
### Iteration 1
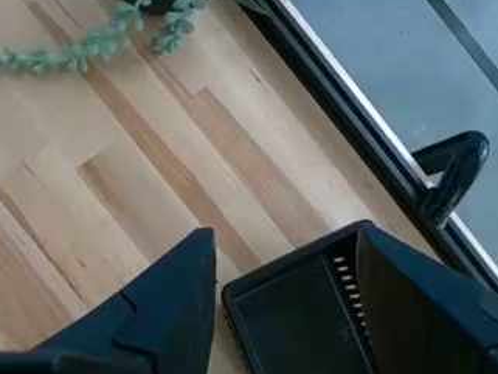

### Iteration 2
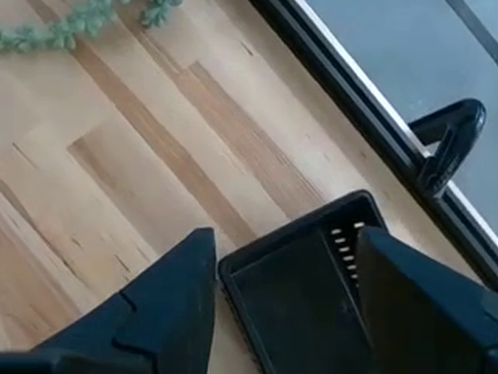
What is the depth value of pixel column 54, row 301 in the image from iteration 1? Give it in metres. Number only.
0.309
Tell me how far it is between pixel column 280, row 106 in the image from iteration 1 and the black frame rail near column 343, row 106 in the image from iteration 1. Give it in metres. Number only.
0.052
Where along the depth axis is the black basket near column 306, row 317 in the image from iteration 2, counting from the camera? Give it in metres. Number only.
0.363
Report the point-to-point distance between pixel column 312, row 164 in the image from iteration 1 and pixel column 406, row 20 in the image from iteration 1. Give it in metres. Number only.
1.542
